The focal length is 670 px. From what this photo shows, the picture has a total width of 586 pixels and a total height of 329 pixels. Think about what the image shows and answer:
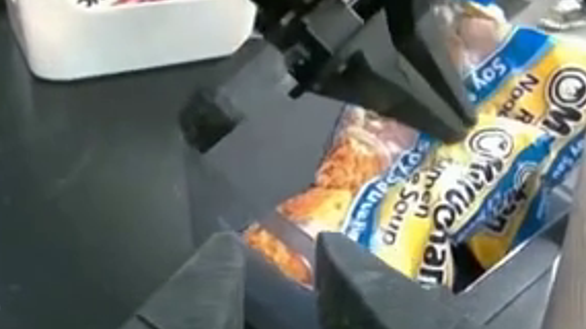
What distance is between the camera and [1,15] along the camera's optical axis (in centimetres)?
55.5

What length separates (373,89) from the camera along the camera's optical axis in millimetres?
295

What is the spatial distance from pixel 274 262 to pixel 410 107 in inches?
3.55

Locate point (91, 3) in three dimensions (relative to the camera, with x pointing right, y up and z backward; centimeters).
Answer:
(-14.3, 11.5, -46.2)

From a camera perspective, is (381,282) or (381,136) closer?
(381,282)

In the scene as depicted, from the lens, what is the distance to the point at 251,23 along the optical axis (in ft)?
1.733

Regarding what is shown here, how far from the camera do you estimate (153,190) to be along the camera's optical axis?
0.388 m

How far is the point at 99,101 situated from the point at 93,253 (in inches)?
6.12

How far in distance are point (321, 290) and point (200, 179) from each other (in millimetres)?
206

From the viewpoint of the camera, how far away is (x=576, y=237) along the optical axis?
0.260 m

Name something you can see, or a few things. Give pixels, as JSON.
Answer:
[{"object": "dark bin", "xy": [251, 231]}]

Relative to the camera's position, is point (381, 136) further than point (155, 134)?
No

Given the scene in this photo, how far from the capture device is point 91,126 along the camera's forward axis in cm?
43.5

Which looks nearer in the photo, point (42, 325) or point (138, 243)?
point (42, 325)

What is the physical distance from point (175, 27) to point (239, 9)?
0.053m

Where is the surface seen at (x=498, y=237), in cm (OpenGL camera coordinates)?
(9.2, -3.3, -31.4)

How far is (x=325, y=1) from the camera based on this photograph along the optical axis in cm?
27.3

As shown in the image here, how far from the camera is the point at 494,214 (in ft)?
1.001
